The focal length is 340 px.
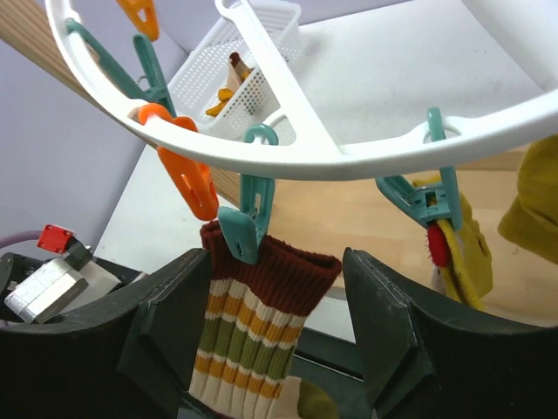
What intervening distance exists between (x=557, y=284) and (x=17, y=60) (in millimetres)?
1044

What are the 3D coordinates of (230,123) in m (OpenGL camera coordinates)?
(-0.102, 0.185, -0.749)

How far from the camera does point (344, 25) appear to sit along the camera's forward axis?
78.6cm

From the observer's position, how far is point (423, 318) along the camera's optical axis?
73 millimetres

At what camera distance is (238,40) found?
91.3 centimetres

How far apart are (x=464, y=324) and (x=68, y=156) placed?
968mm

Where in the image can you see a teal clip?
[248, 229]

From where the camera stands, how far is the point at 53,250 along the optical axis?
0.800 feet

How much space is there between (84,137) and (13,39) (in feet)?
2.01

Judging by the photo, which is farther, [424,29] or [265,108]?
[265,108]

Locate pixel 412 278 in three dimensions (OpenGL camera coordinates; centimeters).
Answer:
(19.2, -9.9, -48.5)

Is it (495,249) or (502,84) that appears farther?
(502,84)

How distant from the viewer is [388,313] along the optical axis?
9.2 centimetres

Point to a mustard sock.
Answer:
(462, 253)

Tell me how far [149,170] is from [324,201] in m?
0.55

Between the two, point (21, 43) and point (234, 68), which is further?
point (234, 68)

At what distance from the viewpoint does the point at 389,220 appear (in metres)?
0.54

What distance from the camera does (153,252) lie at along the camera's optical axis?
2.579 ft

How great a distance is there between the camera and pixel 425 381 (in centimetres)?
6.9
